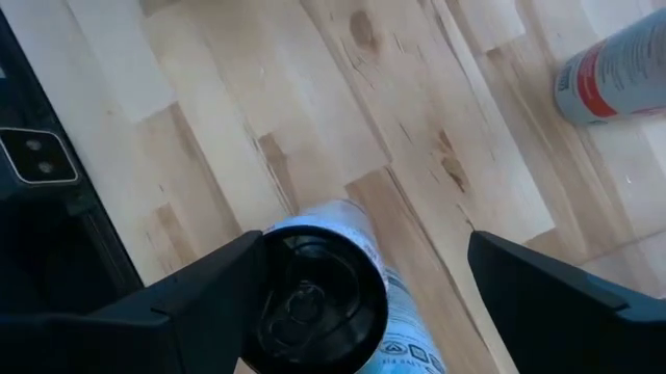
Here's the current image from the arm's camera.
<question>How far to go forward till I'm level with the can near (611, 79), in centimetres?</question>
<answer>Roughly 11.1 centimeters ahead of the tips.</answer>
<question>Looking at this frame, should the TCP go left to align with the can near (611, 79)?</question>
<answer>no</answer>
